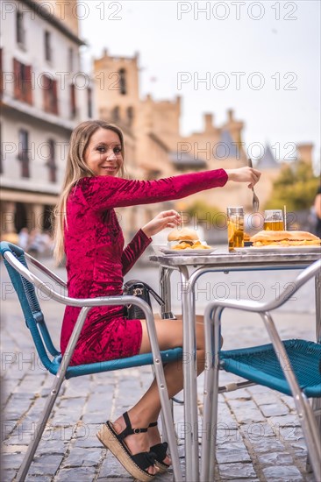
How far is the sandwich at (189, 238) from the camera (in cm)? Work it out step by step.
Edge pixels: (169, 247), (209, 246)
Actual span ~ 17.1 cm
Span in pixels = sqrt((209 - 169)**2 + (247 - 246)**2) = 40 px
Focal length ~ 730 px
Distance from the camera = focal length * actual span / span in pixels = 730 * 17.1 / 40 = 312.1 cm
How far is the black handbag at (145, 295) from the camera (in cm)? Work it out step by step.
Edge pixels: (128, 305), (163, 304)
Actual span ~ 14.2 cm
Span in pixels = sqrt((163 - 128)**2 + (305 - 304)**2) = 35 px
Distance from the camera = focal length * actual span / span in pixels = 730 * 14.2 / 35 = 296.2 cm
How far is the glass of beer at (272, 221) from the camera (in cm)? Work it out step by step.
Edge pixels: (273, 209), (273, 230)
Actual span ~ 9.3 cm
Span in pixels = 230 - 209 = 21 px
Distance from the camera = focal length * actual span / span in pixels = 730 * 9.3 / 21 = 323.3 cm
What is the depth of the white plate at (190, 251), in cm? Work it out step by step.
Edge pixels: (158, 250), (214, 251)
Actual span ~ 22.5 cm
Span in pixels = sqrt((214 - 158)**2 + (251 - 250)**2) = 56 px
Distance from the camera = focal length * actual span / span in pixels = 730 * 22.5 / 56 = 293.3 cm
